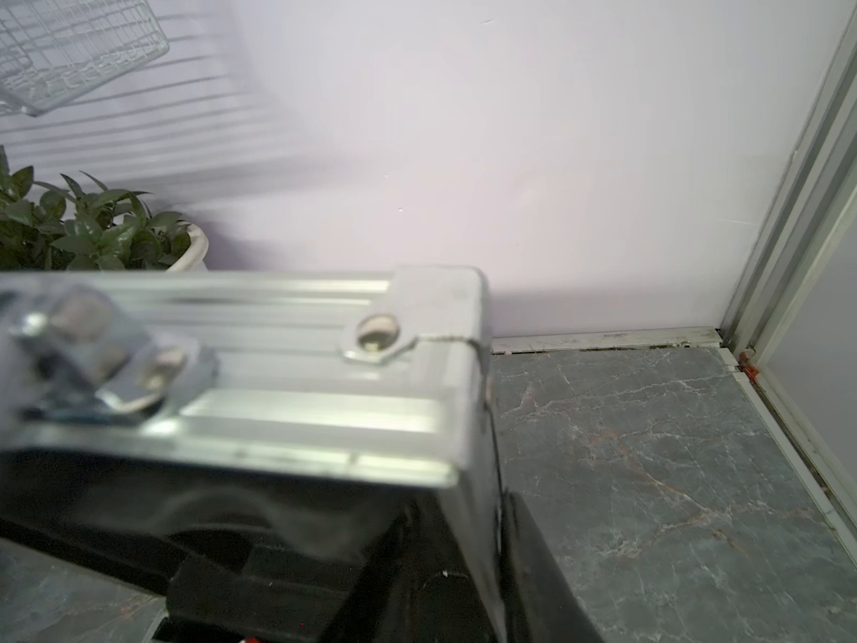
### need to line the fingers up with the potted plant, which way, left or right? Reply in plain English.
Aligning the TCP with the potted plant requires a shift to the left.

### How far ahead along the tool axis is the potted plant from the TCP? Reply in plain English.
Along the tool axis, the potted plant sits beyond the tool tip by 17.8 cm.

